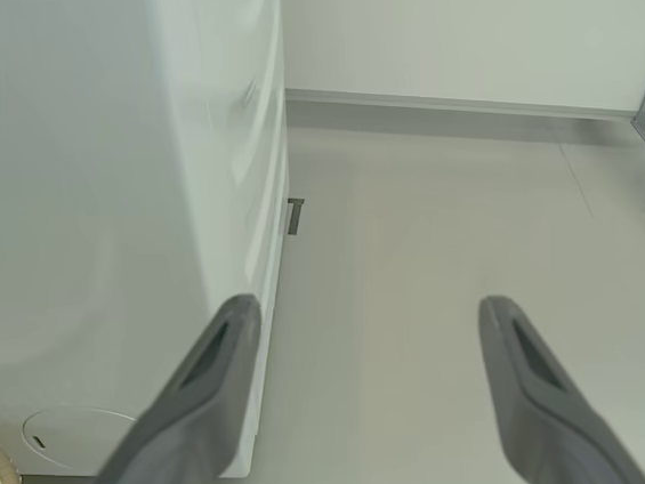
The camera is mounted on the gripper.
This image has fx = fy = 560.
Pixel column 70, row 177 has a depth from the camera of 9.9 inches.
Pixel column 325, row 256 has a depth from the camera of 27.3 inches.
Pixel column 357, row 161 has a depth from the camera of 33.7 inches.
